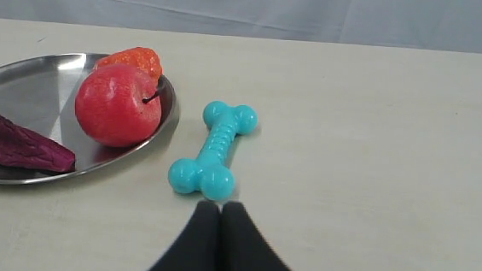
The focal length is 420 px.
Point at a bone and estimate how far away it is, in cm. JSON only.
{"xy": [205, 173], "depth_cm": 36.1}
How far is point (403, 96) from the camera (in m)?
0.52
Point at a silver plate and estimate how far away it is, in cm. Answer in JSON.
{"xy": [32, 91], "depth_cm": 51.6}
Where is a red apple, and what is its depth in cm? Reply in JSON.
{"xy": [113, 115], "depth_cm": 38.4}
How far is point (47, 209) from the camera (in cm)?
36.0
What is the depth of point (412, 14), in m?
0.98
